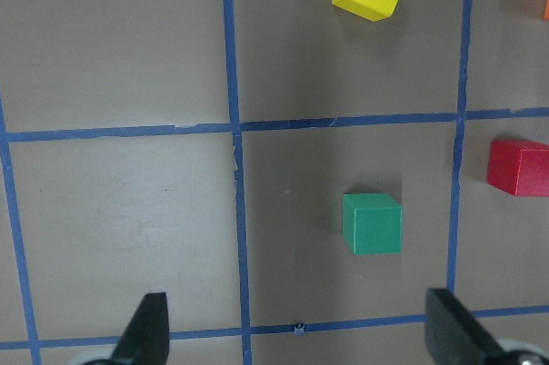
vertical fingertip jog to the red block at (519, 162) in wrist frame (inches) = 0.6 up
